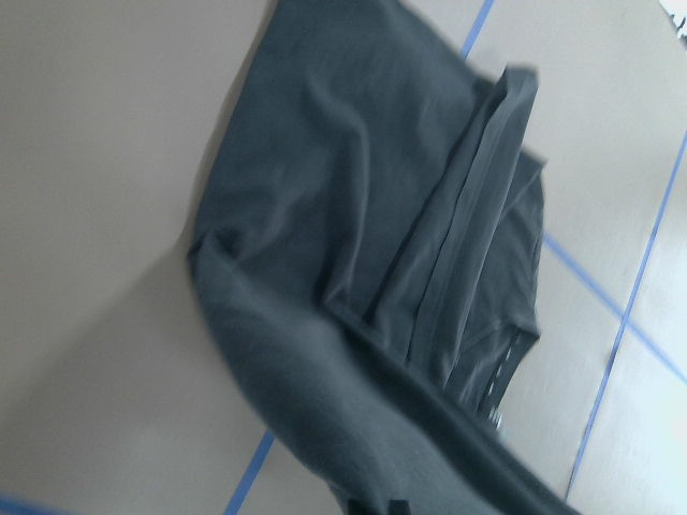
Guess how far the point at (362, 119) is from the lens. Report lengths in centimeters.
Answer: The point at (362, 119) sits about 42.3 cm away.
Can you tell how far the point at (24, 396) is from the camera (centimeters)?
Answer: About 29.8 cm.
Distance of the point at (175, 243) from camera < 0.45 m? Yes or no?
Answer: Yes
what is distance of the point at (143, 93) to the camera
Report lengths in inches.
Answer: Looks like 13.0 in.
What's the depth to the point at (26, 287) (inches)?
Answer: Maybe 11.7 in.
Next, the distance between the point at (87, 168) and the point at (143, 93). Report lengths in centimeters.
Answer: It's about 6.2 cm.
